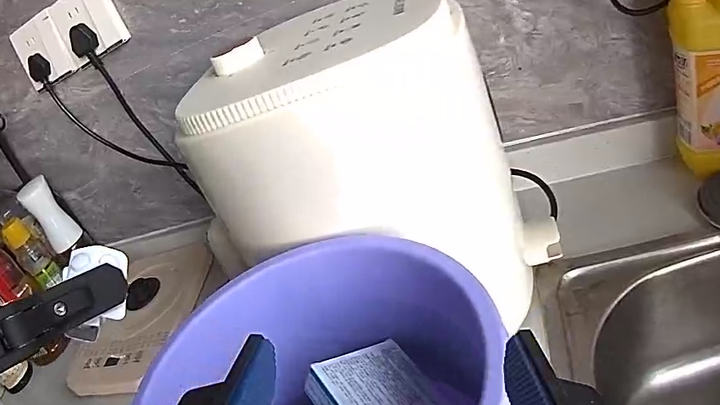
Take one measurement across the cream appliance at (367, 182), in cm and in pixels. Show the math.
Physical size ≈ 18.7 cm
Edge pixels: (223, 226), (501, 142)
Apparent size = sqrt((501 - 223)^2 + (226 - 142)^2) = 290 px
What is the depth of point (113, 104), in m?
0.52
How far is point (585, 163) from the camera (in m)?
0.50
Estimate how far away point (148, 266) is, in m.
0.62
